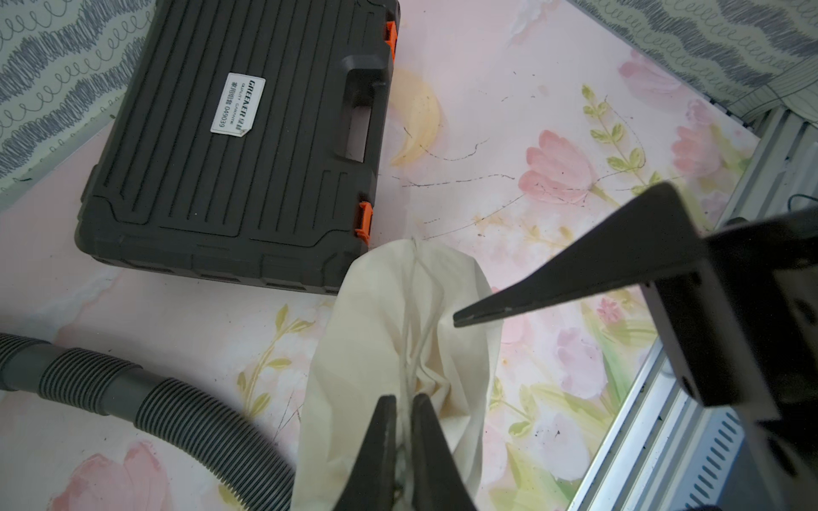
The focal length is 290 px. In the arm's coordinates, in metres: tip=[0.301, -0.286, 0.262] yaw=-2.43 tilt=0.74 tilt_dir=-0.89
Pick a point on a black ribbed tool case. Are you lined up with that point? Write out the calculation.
Black ribbed tool case: at (228, 192)
Going straight down, the gripper lands at: (398, 355)
Gap right in the picture ≈ -0.168 m
Gap up in the picture ≈ 0.149 m
Picture right, in the arm's axes = (cos(yaw), sin(yaw)) = (cos(-2.43), sin(-2.43)) = (-0.757, -0.653)
Picture up, in the arm's axes = (-sin(yaw), cos(yaw)) = (0.653, -0.757)
Move = gap right × picture right + gap up × picture up = -0.168 × (-0.757, -0.653) + 0.149 × (0.653, -0.757) = (0.224, -0.003) m
New position = tip + move = (0.301, -0.286) + (0.224, -0.003) = (0.525, -0.289) m
Length of the move = √(0.224² + (-0.003)²) = 0.224 m
Lined up (within 0.02 m)? 0.224 ≥ 0.02, so no
